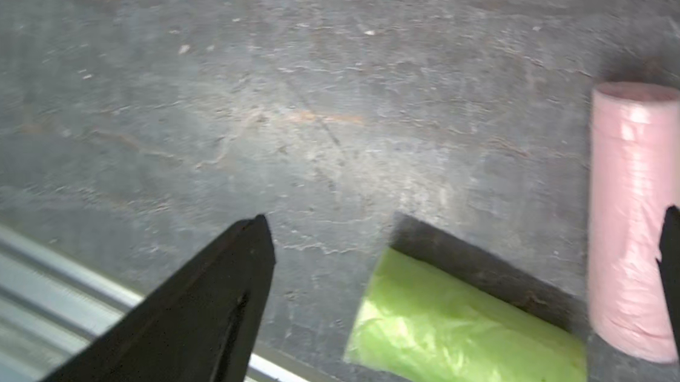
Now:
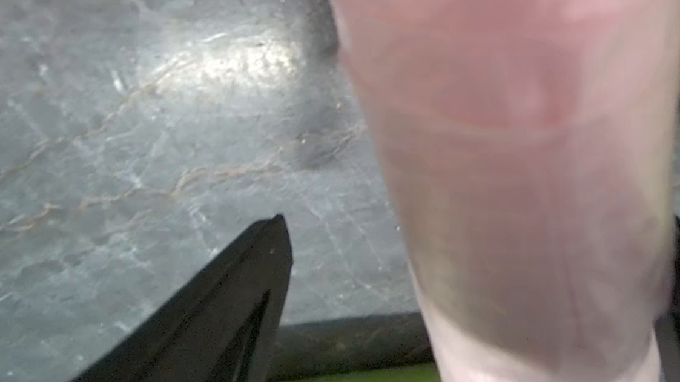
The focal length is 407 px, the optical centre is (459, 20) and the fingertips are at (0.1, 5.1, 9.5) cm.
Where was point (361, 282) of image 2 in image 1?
[516, 236]
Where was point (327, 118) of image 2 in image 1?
[558, 145]
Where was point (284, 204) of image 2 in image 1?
[515, 173]
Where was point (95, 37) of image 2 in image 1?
[507, 74]
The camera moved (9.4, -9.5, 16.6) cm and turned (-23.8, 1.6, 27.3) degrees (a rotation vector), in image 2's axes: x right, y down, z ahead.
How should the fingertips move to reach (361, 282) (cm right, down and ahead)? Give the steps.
Same point in image 1: (516, 236)
Lens distortion: small
With the camera's turn undone = (516, 236) rotated by (23.8, -1.6, -27.3) degrees = (545, 14)
Shift in y = 14 − 282 = -268 px
Pixels from centre = 14 − 20 = -6 px
Depth = (focal length × move down − pixels from centre × move ahead) / shift = (407 × (-9.5) − (-6) × 16.6) / (-268) = (-3866.5 − (-99.6)) / (-268) = -3766.9 / (-268) = 14.1 cm
Right of the camera ≈ -3.4 cm
Down from the camera ≈ 8.5 cm
Offset = (right, down, depth) − fingertips = (-3.4, 8.5, 14.1) − (0.1, 5.1, 9.5) = (-3.5, 3.4, 4.6) cm
If I closed now, would that point be between the fingertips? no
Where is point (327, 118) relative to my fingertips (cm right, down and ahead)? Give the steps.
Same point in image 1: (558, 145)
Lens distortion: small
With the camera's turn undone = (558, 145) rotated by (23.8, -1.6, -27.3) degrees = (551, -77)
Shift in x = 551 − 327 = 224 px
Pixels from centre = 551 − 459 = 92 px
Depth = (focal length × move right − pixels from centre × move ahead) / shift = (407 × 9.4 − 92 × 16.6) / 224 = (3825.8 − 1527.2) / 224 = 2298.6 / 224 = 10.3 cm
Right of the camera ≈ -3.3 cm
Down from the camera ≈ 2.3 cm
Offset = (right, down, depth) − fingertips = (-3.3, 2.3, 10.3) − (0.1, 5.1, 9.5) = (-3.4, -2.8, 0.8) cm
If I closed now, would that point be between the fingertips? no
